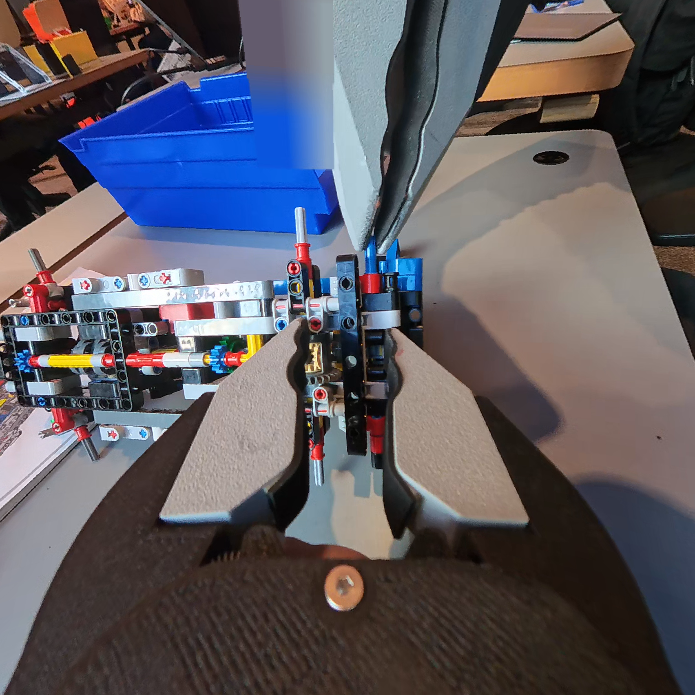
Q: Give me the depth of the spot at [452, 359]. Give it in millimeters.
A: It's 216mm away.
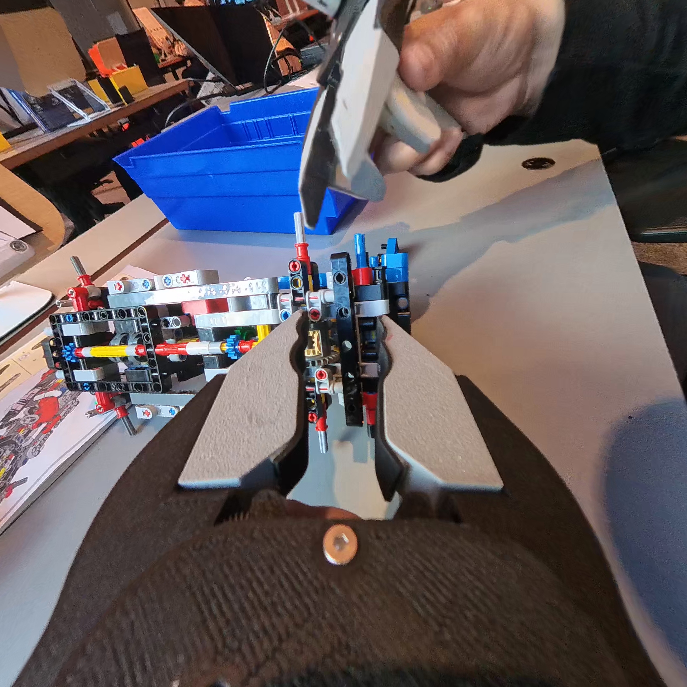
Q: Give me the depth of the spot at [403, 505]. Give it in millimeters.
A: It's 59mm away.
